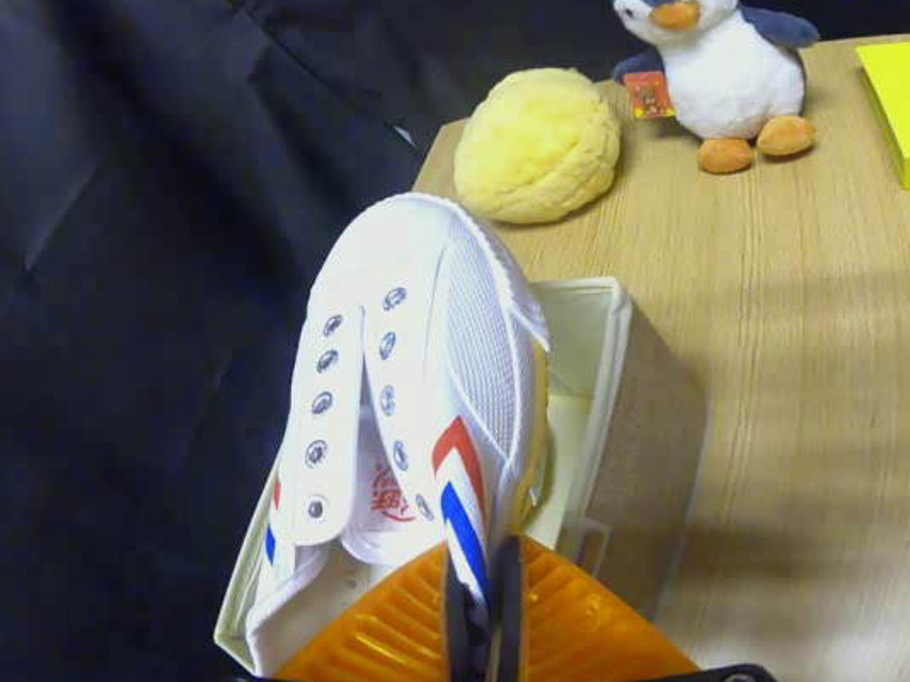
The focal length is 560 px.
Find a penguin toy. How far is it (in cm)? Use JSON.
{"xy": [725, 46], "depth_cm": 36.4}
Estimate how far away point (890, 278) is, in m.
0.312
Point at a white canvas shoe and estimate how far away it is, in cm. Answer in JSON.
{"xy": [414, 439], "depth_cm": 14.4}
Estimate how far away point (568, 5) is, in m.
0.657
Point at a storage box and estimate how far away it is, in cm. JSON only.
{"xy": [626, 404], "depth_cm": 22.4}
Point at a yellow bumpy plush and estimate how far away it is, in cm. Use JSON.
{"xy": [542, 140], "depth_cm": 45.1}
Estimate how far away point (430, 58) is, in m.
0.864
